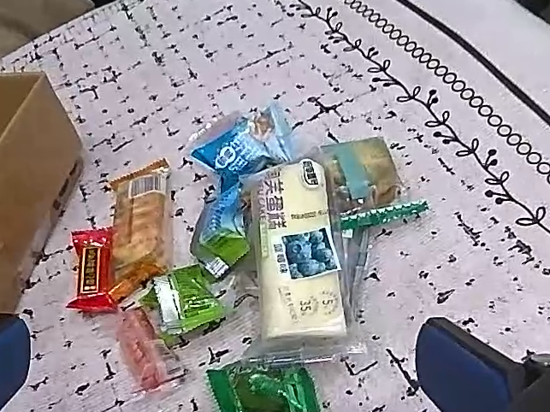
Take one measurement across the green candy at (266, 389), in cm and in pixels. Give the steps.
True size: about 5.2 cm
Edge pixels: (217, 406), (311, 375)
Size in the image = sqrt((311 - 217)^2 + (406 - 375)^2) = 99 px
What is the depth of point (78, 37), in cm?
65.5
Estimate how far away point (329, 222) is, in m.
0.344
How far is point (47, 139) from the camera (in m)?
0.448
